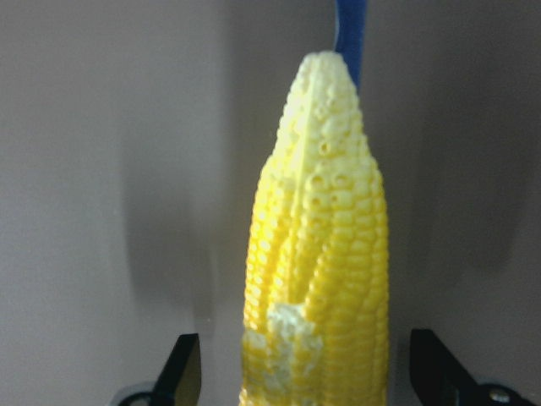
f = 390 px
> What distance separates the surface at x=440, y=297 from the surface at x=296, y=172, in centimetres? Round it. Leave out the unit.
9
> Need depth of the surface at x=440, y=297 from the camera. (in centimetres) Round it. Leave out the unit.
15
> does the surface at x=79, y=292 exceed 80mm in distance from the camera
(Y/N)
Y.
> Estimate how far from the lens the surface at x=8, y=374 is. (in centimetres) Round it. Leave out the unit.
17
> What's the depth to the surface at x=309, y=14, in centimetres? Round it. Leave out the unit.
13
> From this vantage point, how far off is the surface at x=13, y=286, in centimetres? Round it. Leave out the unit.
16
